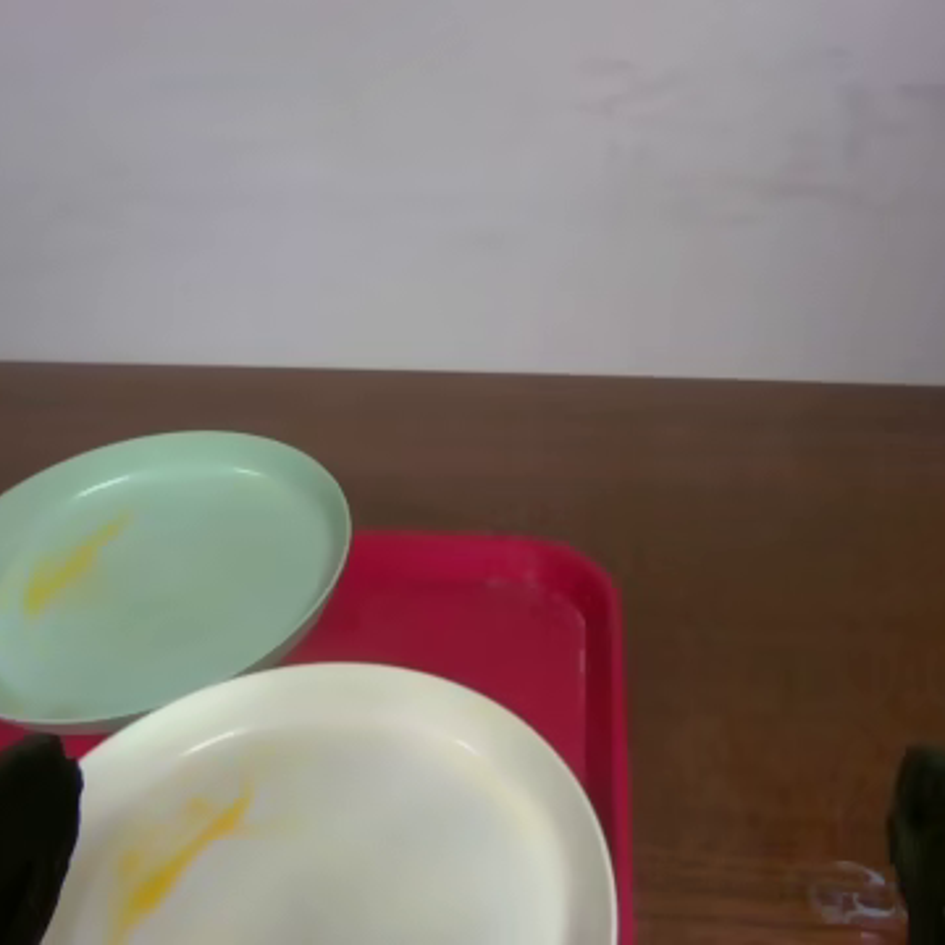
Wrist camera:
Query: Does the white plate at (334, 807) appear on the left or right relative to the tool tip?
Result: Left
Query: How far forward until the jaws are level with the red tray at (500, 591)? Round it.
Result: 27 cm
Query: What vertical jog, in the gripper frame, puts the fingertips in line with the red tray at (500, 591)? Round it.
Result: 15 cm down
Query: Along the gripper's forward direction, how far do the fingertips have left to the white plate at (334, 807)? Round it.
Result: 15 cm
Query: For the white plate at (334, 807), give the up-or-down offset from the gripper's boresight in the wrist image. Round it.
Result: 16 cm down
